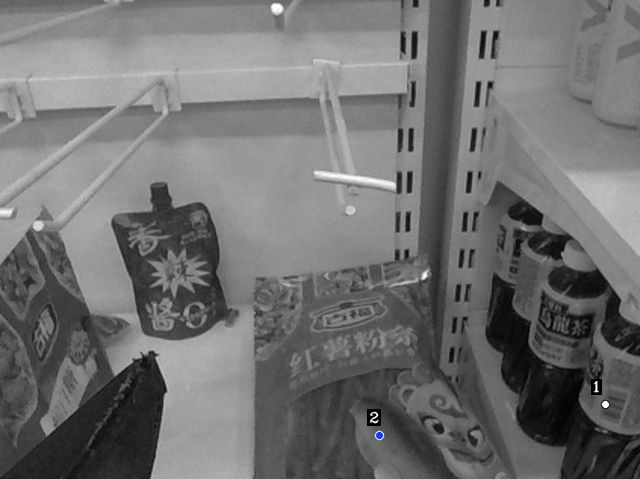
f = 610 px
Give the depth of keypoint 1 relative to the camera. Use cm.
47.1 centimeters

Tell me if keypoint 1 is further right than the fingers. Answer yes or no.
Yes

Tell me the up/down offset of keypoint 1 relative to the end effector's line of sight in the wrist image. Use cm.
Down by 27.3 centimeters

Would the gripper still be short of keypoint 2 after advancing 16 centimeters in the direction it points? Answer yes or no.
Yes

